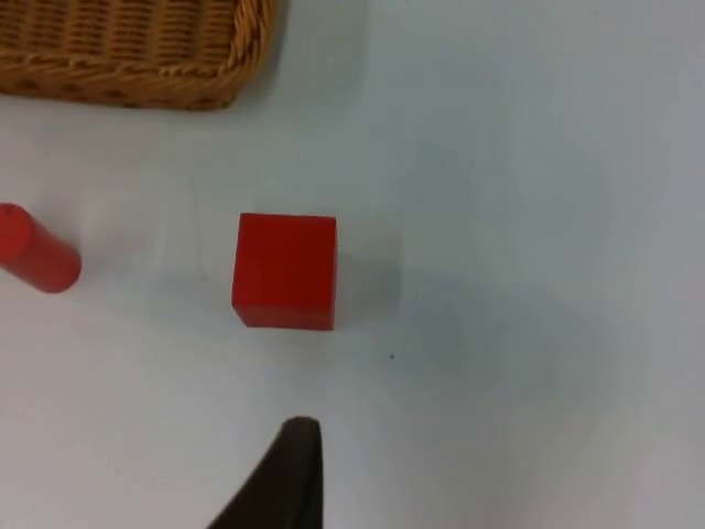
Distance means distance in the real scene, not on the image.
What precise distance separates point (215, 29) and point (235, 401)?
0.748 ft

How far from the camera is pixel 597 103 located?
410 mm

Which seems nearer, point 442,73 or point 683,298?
point 683,298

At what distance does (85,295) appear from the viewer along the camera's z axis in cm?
37.0

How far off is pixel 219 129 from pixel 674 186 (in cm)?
26.9

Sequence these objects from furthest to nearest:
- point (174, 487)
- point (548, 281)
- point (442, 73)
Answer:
point (442, 73), point (548, 281), point (174, 487)

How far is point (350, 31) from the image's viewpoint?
0.424 m

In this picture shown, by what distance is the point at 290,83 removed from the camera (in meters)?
0.412

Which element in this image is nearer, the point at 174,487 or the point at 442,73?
the point at 174,487

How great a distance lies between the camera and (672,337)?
36.6 centimetres

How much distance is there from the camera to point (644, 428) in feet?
1.153

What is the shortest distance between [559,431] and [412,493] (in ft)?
0.272

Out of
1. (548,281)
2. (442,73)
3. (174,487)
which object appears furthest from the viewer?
(442,73)

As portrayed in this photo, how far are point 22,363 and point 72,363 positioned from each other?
26 mm

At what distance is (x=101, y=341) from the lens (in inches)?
14.28

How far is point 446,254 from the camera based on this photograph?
38.0cm

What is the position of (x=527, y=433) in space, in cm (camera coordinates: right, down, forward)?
(9.1, 7.8, 35.0)

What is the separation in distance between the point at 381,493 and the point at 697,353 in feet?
0.608

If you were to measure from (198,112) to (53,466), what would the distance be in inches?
8.40

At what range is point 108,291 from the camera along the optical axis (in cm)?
37.1

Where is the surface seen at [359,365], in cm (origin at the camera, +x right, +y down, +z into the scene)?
(0.5, 4.4, 36.0)

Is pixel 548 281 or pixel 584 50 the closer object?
pixel 548 281

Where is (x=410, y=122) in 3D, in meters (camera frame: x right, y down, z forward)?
(0.036, -0.097, 0.405)
